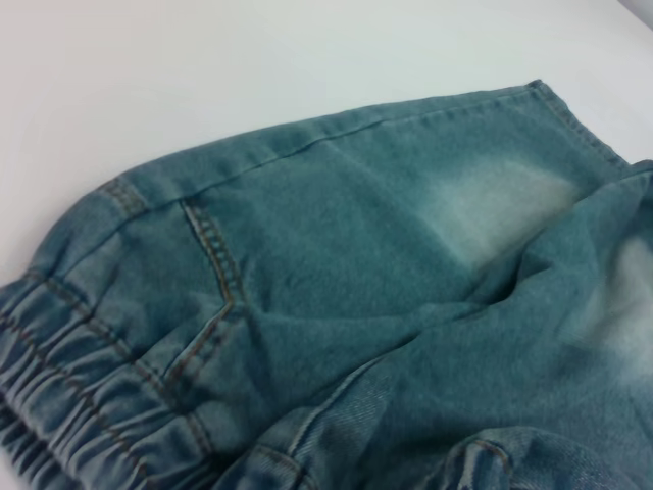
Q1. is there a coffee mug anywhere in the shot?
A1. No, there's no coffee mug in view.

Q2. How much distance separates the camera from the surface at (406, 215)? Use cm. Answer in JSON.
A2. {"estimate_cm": 36.4}

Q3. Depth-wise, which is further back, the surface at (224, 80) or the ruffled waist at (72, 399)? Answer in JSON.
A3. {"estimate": "surface at (224, 80)"}

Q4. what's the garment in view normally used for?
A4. Wearing on the legs

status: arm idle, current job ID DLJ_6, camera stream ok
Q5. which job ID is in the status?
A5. The current job ID is DLJ_6.

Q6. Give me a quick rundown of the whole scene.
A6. A pair of blue-green denim pants is lying on a plain white surface. The gathered elastic waistband is at the lower left, and a leg runs toward the upper right with a faded patch on it. The fabric is bunched up along the bottom of the view.

